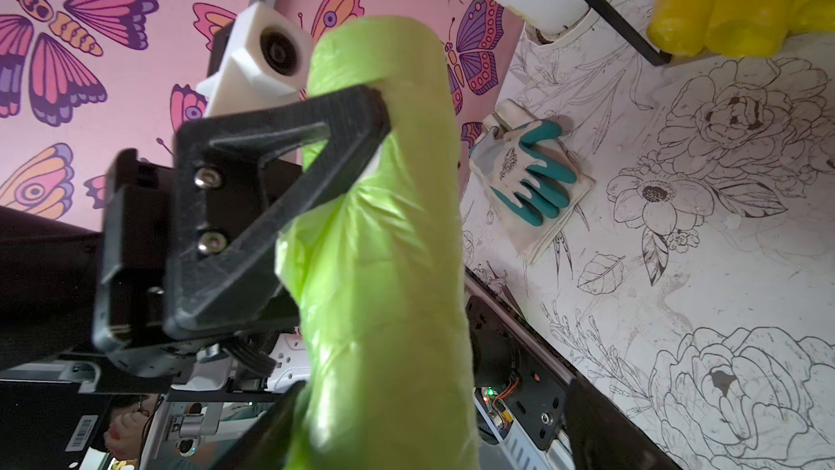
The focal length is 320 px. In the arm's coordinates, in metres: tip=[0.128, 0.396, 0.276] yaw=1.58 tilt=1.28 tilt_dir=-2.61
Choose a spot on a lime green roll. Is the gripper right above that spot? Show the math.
Lime green roll: pixel (390, 365)
Where the gripper would land: (784, 409)
Gap right in the picture ≈ 0.017 m (as if seen from straight overhead; perspective puts the point's pixel left of the landing spot)
Gap up in the picture ≈ 0.006 m
Picture right, in the arm's axes = (cos(yaw), sin(yaw)) = (cos(1.58), sin(1.58)) = (-0.009, 1.000)
Picture up, in the arm's axes = (-sin(yaw), cos(yaw)) = (-1.000, -0.009)
Move = gap right × picture right + gap up × picture up = 0.017 × (-0.009, 1.000) + 0.006 × (-1.000, -0.009) = (-0.006, 0.017) m
Target = tip + move = (0.128, 0.396) + (-0.006, 0.017) = (0.122, 0.413) m
Length of the move = √((-0.006)² + 0.017²) = 0.018 m
Lined up (within 0.02 m)? 0.018 < 0.02, so yes
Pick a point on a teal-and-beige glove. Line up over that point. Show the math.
Teal-and-beige glove: pixel (511, 167)
Where the gripper would land: (784, 409)
Gap right in the picture ≈ -0.174 m
Gap up in the picture ≈ 0.283 m
Picture right, in the arm's axes = (cos(yaw), sin(yaw)) = (cos(1.58), sin(1.58)) = (-0.009, 1.000)
Picture up, in the arm's axes = (-sin(yaw), cos(yaw)) = (-1.000, -0.009)
Move = gap right × picture right + gap up × picture up = -0.174 × (-0.009, 1.000) + 0.283 × (-1.000, -0.009) = (-0.281, -0.177) m
Target = tip + move = (0.128, 0.396) + (-0.281, -0.177) = (-0.153, 0.219) m
Length of the move = √((-0.281)² + (-0.177)²) = 0.332 m
Already lined up (within 0.02 m)? 0.332 ≥ 0.02, so no
